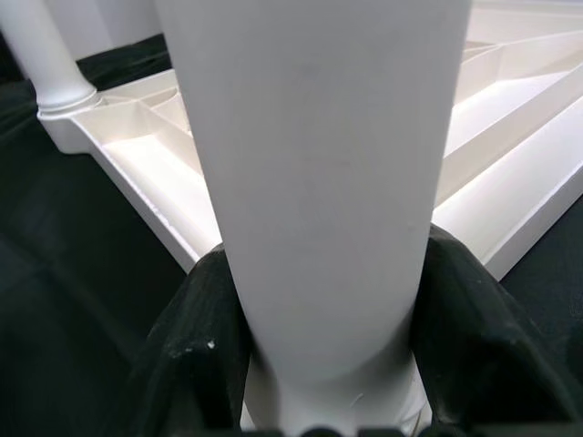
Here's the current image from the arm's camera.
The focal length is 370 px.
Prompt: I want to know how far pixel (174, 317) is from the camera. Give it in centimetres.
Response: 6.1

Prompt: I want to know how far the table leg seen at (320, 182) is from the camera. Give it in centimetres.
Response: 5.2

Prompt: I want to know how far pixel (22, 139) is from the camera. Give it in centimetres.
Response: 34.6

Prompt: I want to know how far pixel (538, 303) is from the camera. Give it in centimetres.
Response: 13.8

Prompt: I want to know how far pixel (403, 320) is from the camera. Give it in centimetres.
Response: 6.6

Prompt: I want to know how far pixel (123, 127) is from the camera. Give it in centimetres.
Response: 30.7

